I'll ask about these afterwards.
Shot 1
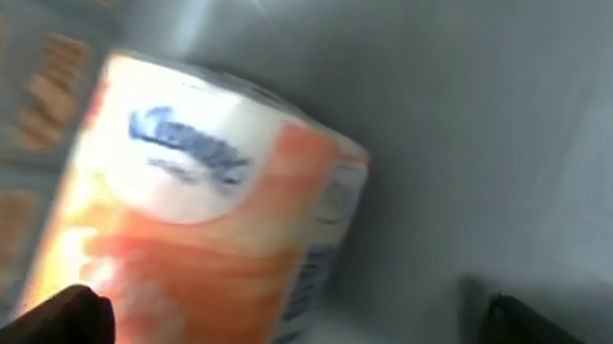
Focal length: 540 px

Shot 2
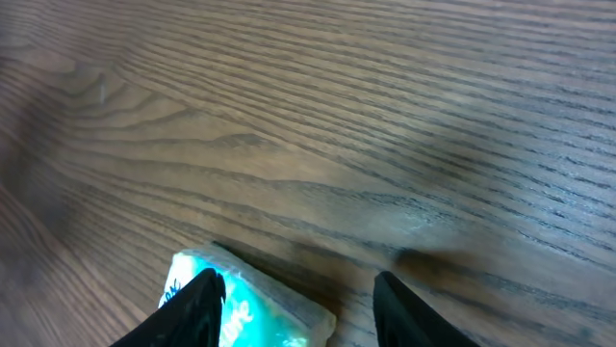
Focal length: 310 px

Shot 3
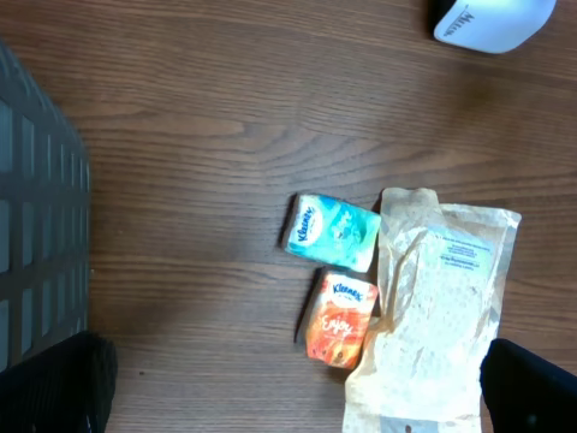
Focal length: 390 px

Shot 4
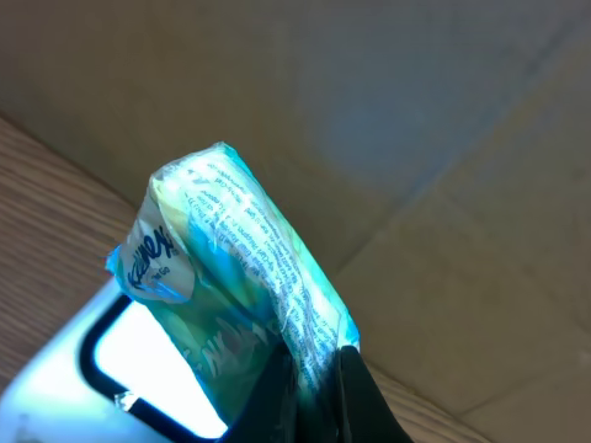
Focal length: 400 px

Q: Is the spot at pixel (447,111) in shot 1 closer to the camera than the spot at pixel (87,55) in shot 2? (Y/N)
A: Y
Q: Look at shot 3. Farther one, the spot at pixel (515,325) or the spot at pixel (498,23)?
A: spot at pixel (515,325)
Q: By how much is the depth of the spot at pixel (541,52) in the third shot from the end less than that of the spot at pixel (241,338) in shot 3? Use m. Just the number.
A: 0.235
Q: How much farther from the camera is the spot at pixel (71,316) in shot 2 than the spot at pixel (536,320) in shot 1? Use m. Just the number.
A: 0.123
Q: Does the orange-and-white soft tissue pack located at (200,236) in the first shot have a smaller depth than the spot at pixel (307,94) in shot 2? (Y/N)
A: Y
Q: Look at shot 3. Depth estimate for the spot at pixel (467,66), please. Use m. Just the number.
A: 0.383
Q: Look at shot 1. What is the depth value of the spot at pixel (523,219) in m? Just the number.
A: 0.109
